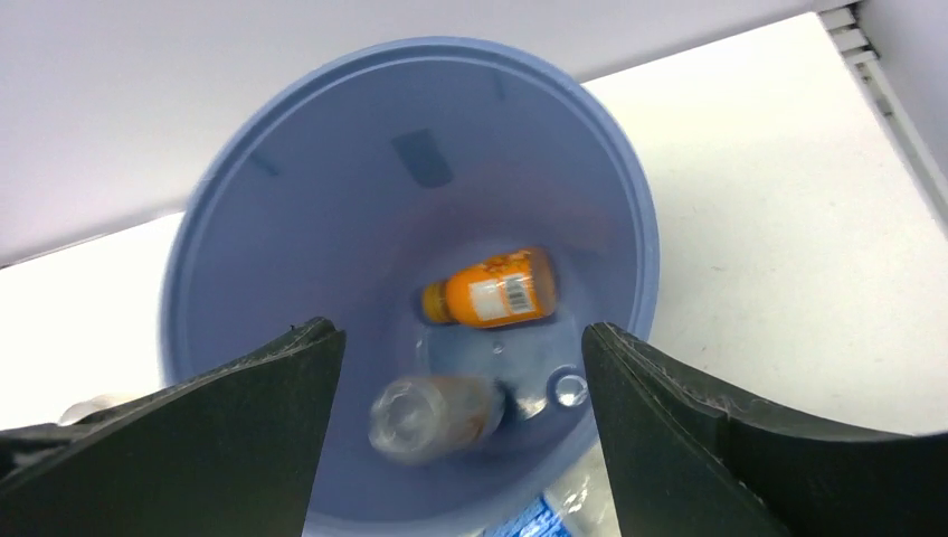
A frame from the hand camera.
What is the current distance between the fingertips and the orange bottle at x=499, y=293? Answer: 254 mm.
